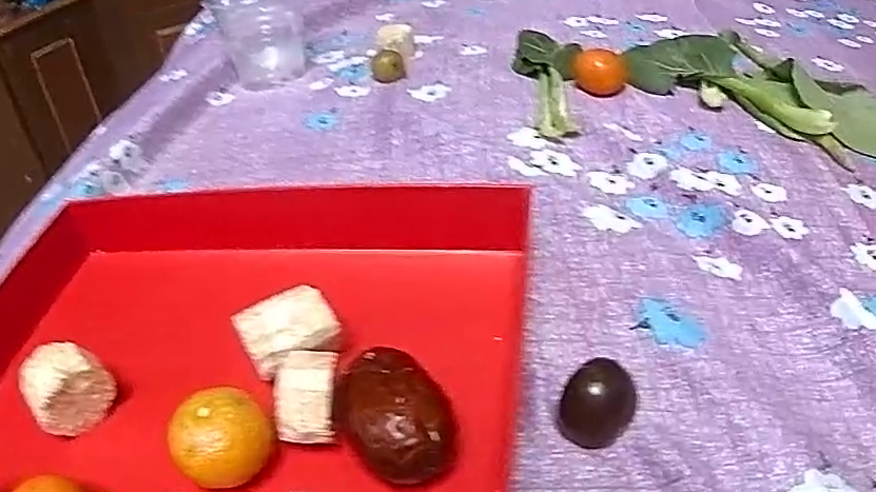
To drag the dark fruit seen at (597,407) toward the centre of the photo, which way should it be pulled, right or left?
Left
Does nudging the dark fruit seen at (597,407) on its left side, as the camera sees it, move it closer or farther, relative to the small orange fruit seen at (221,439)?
Farther
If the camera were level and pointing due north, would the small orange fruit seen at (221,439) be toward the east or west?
West
